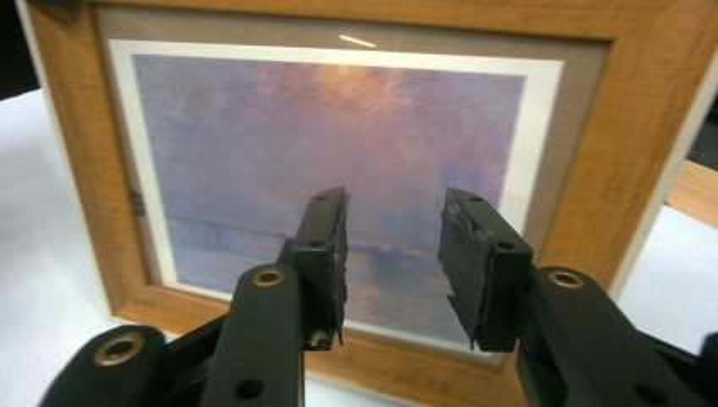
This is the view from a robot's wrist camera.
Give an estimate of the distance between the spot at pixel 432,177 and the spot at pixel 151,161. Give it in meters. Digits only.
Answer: 0.132
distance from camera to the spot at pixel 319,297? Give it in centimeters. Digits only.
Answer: 7.7
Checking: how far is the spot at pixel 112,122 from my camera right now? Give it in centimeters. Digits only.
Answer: 16.8
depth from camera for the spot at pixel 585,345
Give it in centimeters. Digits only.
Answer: 5.2
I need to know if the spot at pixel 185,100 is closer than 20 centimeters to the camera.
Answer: Yep
